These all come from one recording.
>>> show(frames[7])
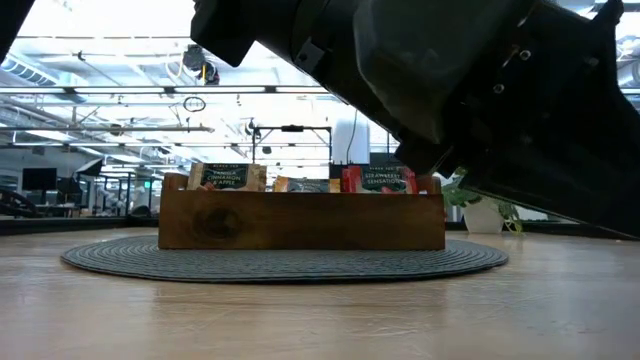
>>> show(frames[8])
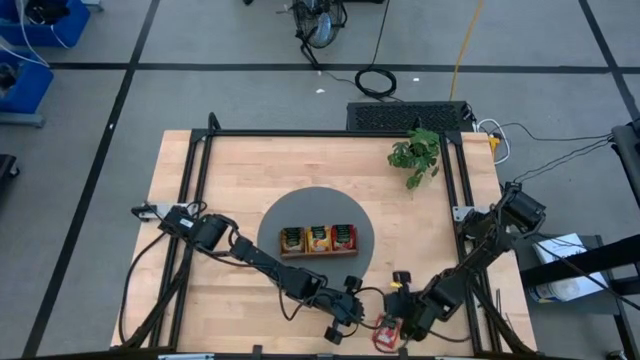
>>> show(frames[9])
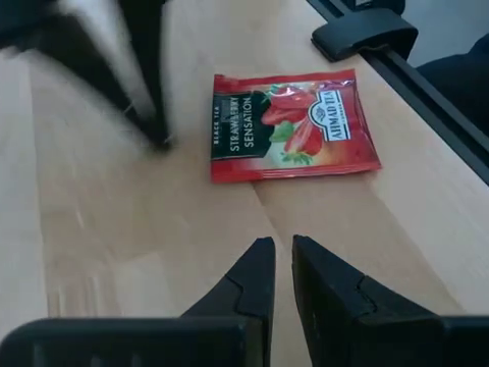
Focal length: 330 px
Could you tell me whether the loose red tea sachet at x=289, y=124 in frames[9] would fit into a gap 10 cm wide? yep
